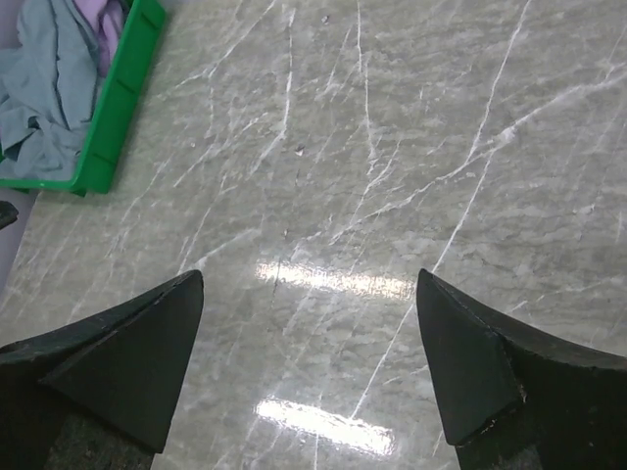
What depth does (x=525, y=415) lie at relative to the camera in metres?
0.07

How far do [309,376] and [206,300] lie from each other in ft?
0.53

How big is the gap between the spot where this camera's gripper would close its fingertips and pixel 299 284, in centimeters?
28.5

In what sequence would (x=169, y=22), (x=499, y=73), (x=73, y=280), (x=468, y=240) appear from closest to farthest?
(x=468, y=240)
(x=499, y=73)
(x=73, y=280)
(x=169, y=22)

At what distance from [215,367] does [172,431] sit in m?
0.09

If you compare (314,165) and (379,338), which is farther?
(314,165)

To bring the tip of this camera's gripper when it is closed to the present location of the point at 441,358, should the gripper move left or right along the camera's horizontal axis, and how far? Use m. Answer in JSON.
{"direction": "right", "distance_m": 0.042}

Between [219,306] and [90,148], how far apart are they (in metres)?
0.31

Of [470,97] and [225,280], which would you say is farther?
[225,280]

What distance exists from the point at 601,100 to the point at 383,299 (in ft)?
0.93

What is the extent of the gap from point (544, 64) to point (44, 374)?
475 millimetres

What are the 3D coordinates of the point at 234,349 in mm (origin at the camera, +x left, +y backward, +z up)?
(99, -440, -133)

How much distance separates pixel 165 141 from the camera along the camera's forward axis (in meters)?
0.58

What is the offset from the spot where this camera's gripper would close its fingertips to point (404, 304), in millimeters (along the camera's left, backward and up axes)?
(-87, -233, -52)

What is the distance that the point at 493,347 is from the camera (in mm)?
81

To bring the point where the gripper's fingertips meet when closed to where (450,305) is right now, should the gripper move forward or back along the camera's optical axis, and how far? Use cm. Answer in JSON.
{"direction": "back", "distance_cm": 4.1}

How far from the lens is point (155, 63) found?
64.0cm

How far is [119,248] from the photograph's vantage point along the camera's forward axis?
553 mm

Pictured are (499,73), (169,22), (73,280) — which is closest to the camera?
(499,73)

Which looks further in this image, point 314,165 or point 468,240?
point 314,165

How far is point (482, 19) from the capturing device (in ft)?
1.43

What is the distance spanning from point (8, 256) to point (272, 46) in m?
0.57

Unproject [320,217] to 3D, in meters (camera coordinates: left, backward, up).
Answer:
(0.001, -0.444, 0.018)

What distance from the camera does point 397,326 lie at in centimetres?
37.9

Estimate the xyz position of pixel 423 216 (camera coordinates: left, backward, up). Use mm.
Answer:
(-106, -399, 17)

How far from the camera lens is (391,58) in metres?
0.47

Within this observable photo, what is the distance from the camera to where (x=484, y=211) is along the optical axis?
37.8 cm
